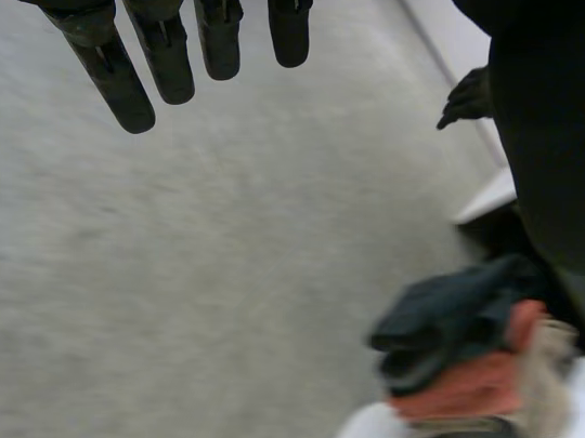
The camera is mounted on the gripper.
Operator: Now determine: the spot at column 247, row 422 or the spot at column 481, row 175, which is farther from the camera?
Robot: The spot at column 481, row 175
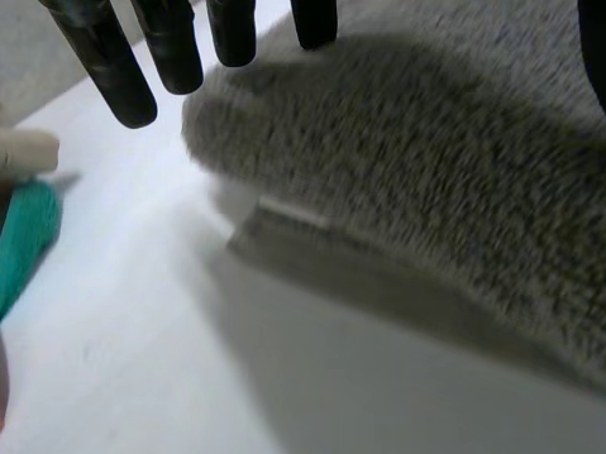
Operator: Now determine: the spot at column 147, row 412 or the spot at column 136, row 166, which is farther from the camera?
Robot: The spot at column 136, row 166
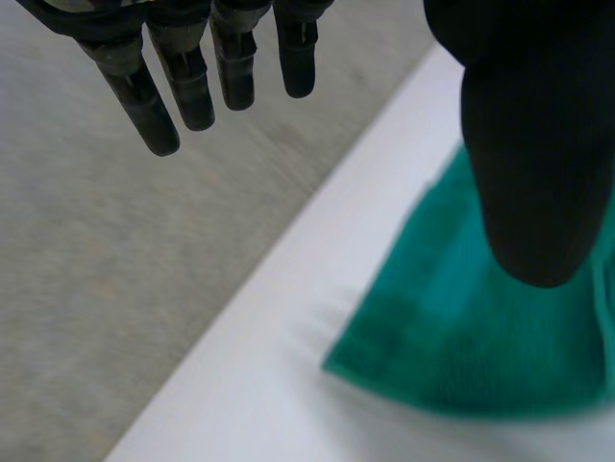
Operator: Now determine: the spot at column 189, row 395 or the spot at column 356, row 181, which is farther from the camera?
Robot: The spot at column 356, row 181
